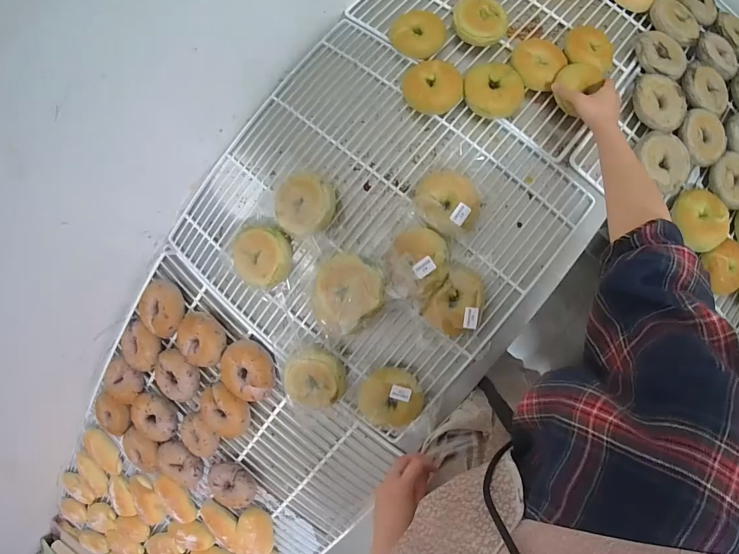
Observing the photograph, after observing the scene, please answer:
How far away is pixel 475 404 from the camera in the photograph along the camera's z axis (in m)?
0.593

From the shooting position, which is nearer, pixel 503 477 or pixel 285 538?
pixel 503 477

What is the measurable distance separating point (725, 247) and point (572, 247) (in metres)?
0.284

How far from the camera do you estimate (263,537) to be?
0.663m

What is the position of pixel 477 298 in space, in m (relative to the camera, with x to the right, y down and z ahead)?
(0.156, 0.031, 0.583)

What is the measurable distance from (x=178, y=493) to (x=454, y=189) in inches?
30.67

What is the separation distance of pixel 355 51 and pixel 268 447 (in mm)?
721

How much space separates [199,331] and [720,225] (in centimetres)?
89.0

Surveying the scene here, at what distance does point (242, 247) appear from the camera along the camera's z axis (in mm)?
638

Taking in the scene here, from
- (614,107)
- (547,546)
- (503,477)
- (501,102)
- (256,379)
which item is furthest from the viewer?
(256,379)

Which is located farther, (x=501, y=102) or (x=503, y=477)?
(x=501, y=102)

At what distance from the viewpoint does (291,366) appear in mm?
618

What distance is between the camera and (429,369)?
2.061ft

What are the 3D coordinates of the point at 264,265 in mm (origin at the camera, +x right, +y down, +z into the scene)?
(-165, -18, 624)

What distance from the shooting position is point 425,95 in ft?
1.928

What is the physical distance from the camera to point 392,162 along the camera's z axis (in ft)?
2.095

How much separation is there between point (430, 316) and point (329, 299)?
0.153 metres

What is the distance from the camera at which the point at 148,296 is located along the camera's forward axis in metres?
0.674

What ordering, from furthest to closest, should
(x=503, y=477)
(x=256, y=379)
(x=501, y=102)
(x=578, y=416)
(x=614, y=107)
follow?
(x=256, y=379)
(x=501, y=102)
(x=614, y=107)
(x=503, y=477)
(x=578, y=416)

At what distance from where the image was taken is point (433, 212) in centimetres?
56.1

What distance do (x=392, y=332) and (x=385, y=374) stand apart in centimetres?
6.5

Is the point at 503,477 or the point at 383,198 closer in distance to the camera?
the point at 503,477

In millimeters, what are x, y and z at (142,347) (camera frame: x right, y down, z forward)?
(-431, 132, 678)
